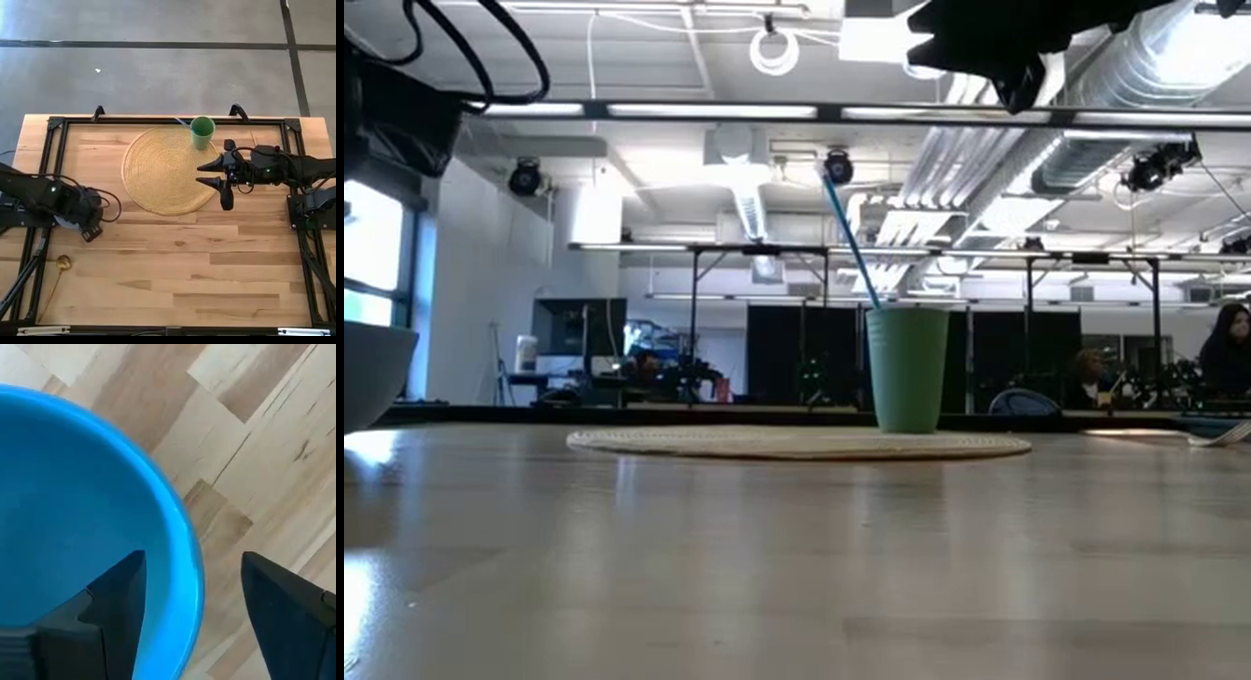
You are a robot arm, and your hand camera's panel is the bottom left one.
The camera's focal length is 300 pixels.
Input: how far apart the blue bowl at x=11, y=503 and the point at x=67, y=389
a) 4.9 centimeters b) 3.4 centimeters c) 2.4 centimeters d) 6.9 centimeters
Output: d
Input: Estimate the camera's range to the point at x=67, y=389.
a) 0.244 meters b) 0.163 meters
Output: b
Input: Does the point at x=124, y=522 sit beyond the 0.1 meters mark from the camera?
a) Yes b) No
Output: a
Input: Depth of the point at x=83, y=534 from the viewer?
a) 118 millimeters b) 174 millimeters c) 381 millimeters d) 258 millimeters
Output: b
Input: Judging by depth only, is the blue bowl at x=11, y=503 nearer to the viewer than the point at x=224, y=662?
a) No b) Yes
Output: b
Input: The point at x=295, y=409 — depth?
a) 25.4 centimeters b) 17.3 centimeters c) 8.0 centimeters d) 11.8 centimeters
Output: b
